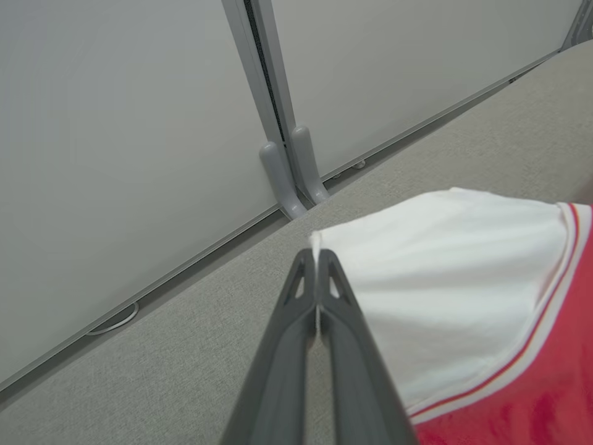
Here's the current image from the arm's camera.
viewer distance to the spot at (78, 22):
31.7 cm.
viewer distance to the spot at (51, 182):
39.4 cm.
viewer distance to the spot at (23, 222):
40.5 cm.
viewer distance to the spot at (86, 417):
23.3 cm.
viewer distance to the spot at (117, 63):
35.6 cm.
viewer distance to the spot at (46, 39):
31.5 cm.
